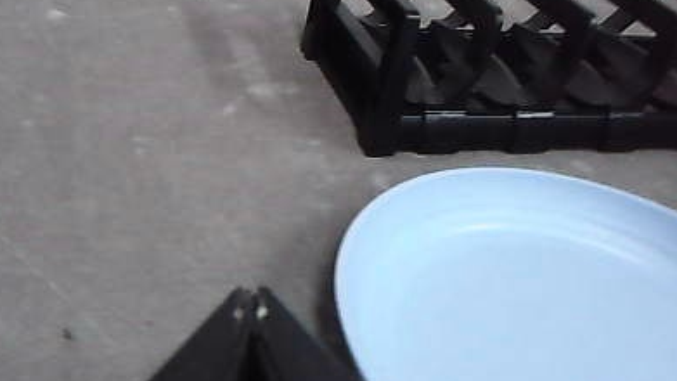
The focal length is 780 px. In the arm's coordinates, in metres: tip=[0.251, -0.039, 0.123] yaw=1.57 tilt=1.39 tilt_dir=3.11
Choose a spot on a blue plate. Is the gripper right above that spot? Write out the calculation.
Blue plate: pixel (542, 317)
Where the gripper would land: below the picture
Gap right in the picture ~ 0.135 m
Gap up in the picture ~ 0.134 m
Picture right, in the arm's axes = (cos(yaw), sin(yaw)) = (cos(1.57), sin(1.57)) = (0.001, 1.000)
Picture up, in the arm's axes = (-sin(yaw), cos(yaw)) = (-1.000, 0.001)
Move = gap right * picture right + gap up * picture up = 0.135 * (0.001, 1.000) + 0.134 * (-1.000, 0.001) = (-0.134, 0.135) m
New position = tip + move = (0.251, -0.039) + (-0.134, 0.135) = (0.117, 0.096) m
Length of the move = sqrt((-0.134)**2 + 0.135**2) = 0.190 m
Lined up (within 0.02 m)? 0.190 >= 0.02, so no
